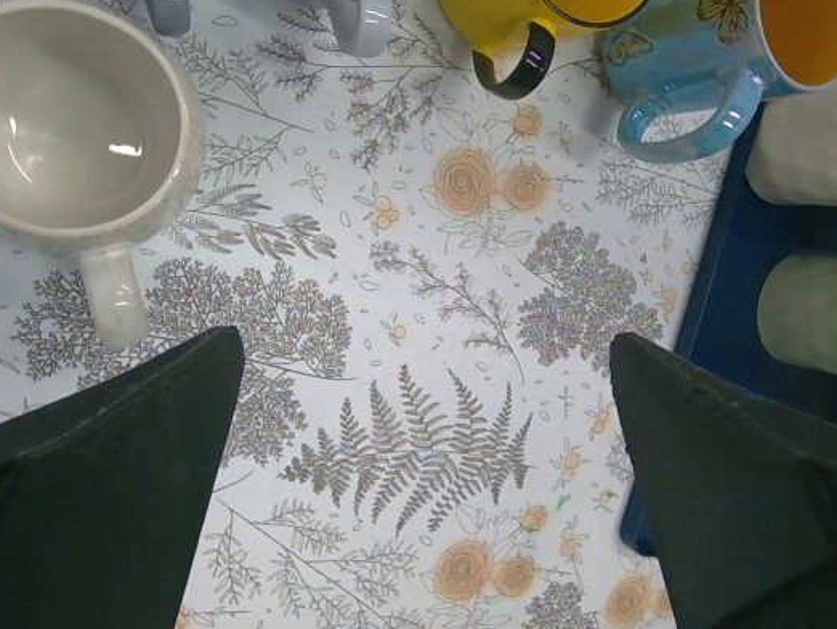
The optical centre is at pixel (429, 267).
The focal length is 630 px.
pos of the handle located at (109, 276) relative to cam, x right, y down, z forward, in millimeters -113, 3, 220
How would the fingertips need to move, in millimeters along the camera axes x right, y down, z forward, to reach the blue mug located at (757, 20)? Give x, y, z. 153, -132, 139
